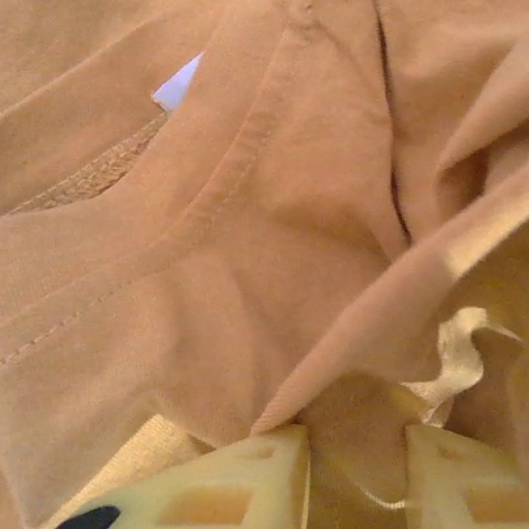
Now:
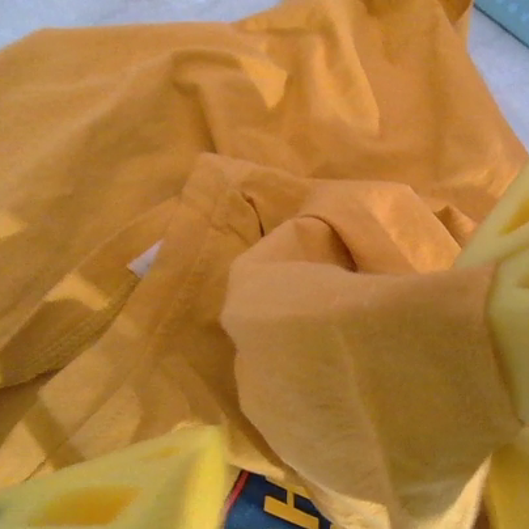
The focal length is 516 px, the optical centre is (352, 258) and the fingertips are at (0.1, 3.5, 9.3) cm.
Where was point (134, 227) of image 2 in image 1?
[156, 26]
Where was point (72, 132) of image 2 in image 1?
out of view
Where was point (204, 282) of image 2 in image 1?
[274, 132]
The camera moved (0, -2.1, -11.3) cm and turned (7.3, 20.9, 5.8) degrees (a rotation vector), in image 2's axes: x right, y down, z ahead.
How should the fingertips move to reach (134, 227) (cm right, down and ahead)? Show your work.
Match in image 1: (156, 26)
Lens distortion: small
With the camera's turn undone = (156, 26) rotated by (-7.3, -20.9, -5.8) degrees = (-115, 90)
Parallax in x = -115 − 134 = -249 px
Pixels from centre = -115 − 352 = -467 px
Depth = (focal length × move right − pixels from centre × move ahead) ÷ parallax = (516 × 0 − (-467) × (-11.3)) ÷ (-249) = (0 − 5277.1) ÷ (-249) = -5277.1 ÷ (-249) = 21.2 cm
Right of the camera = (x − centre x) × depth ÷ focal length = (134 − 352) × 21.2 ÷ 516 = -9.0 cm
Down from the camera = (y − centre y) × depth ÷ focal length = (227 − 258) × 21.2 ÷ 516 = -1.3 cm
Offset = (right, down, depth) − fingertips = (-9.0, -1.3, 21.2) − (0.1, 3.5, 9.3) = (-9.1, -4.8, 11.9) cm
If I closed now, would that point be between the fingertips? no
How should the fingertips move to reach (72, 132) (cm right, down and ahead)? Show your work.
Match in image 1: out of view, so can't triangulate
Depth ≈ 22.0 cm
Right of the camera ≈ -12.1 cm
Down from the camera ≈ -5.4 cm
Offset = (right, down, depth) − fingertips = (-12.1, -5.4, 22.0) − (0.1, 3.5, 9.3) = (-12.2, -8.9, 12.7) cm
If I closed now, would that point be between the fingertips? no
